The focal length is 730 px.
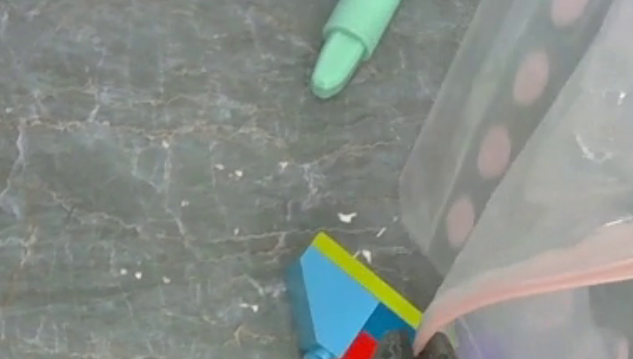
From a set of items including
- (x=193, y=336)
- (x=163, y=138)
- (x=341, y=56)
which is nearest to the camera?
(x=193, y=336)

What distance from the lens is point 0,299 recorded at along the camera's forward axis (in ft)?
1.17

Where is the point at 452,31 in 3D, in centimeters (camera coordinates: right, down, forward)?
(9.2, -9.9, 48.9)

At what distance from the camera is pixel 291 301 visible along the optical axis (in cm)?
39.7

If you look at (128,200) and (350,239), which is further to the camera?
(350,239)

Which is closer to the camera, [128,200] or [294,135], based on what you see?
[128,200]

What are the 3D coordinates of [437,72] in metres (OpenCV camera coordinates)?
(0.079, -0.069, 0.474)

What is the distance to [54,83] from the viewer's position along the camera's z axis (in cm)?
39.9

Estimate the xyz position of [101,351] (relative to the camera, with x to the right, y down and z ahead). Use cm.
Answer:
(-10.3, 8.4, 36.2)

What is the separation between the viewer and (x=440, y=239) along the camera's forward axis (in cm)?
43.6

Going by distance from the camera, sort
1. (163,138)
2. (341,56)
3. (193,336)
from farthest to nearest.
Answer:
1. (341,56)
2. (163,138)
3. (193,336)

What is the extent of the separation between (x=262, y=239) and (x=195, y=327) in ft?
0.20

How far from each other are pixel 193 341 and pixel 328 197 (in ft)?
0.36

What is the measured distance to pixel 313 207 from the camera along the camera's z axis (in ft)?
1.37

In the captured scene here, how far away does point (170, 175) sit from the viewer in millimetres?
401

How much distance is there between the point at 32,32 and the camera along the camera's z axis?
404 millimetres

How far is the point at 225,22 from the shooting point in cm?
43.9

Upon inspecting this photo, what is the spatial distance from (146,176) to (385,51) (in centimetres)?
16.9

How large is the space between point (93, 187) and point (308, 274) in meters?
0.12

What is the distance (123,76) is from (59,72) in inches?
1.20

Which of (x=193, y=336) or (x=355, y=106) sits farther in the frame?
(x=355, y=106)

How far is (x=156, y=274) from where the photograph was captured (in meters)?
0.38

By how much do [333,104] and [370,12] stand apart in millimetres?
58
